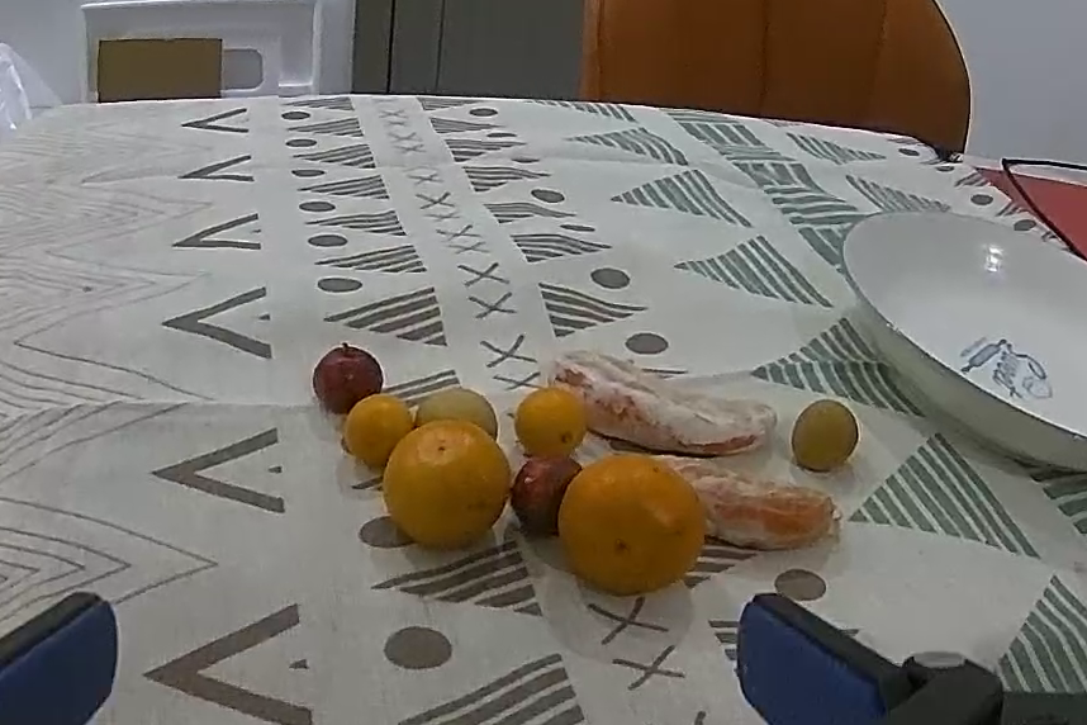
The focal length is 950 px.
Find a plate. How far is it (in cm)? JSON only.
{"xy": [993, 323], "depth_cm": 43.1}
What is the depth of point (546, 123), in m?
0.611
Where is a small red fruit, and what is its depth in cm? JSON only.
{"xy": [346, 374], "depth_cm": 33.9}
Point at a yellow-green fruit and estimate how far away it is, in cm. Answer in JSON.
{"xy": [451, 403], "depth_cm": 31.8}
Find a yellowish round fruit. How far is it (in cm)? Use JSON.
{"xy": [444, 478], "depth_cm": 27.7}
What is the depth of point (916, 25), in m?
0.886
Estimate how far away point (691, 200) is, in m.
0.518
